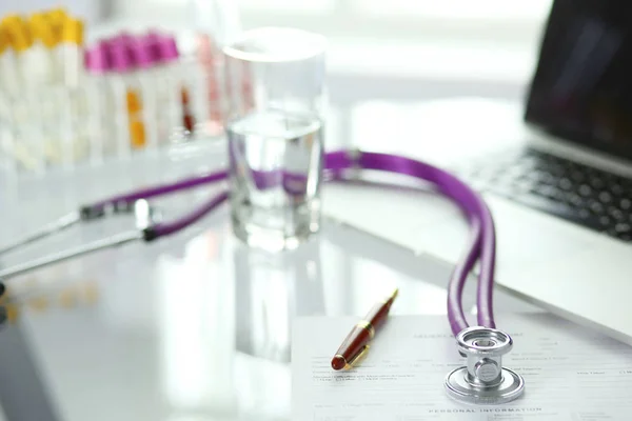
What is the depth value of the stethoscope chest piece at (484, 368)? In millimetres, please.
820
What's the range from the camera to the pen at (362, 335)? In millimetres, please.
864
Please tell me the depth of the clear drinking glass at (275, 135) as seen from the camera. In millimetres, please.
1015
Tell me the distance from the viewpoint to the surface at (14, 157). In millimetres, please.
1157
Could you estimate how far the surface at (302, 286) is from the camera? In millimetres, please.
961
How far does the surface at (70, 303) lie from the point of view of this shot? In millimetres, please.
938
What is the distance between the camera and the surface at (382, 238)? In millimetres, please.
1023
